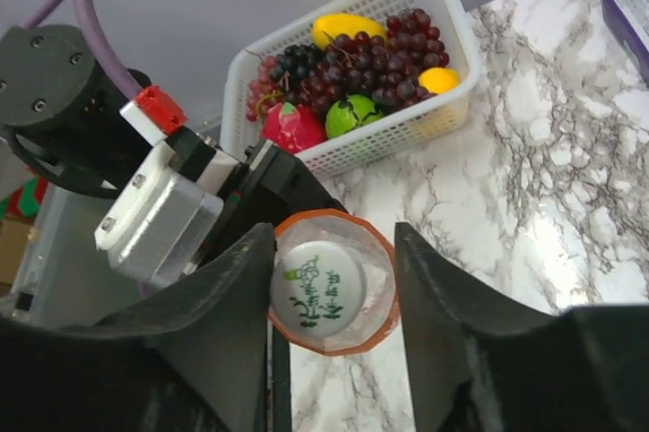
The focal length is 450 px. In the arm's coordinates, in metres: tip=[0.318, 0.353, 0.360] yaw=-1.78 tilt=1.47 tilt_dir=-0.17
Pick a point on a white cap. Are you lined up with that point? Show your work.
White cap: pixel (318, 279)
Going straight down, the gripper lands at: (373, 269)
Offset right in the picture ≈ -0.002 m
Offset up in the picture ≈ -0.018 m
Picture right, in the arm's axes = (cos(yaw), sin(yaw)) = (cos(-1.78), sin(-1.78)) = (-0.208, -0.978)
Picture up, in the arm's axes = (-sin(yaw), cos(yaw)) = (0.978, -0.208)
Move = offset right × picture right + offset up × picture up = -0.002 × (-0.208, -0.978) + (-0.018) × (0.978, -0.208) = (-0.017, 0.006) m
Target = tip + move = (0.318, 0.353) + (-0.017, 0.006) = (0.301, 0.359) m
Length of the move = √((-0.017)² + 0.006²) = 0.018 m
Lined up (within 0.02 m)? 0.018 < 0.02, so yes
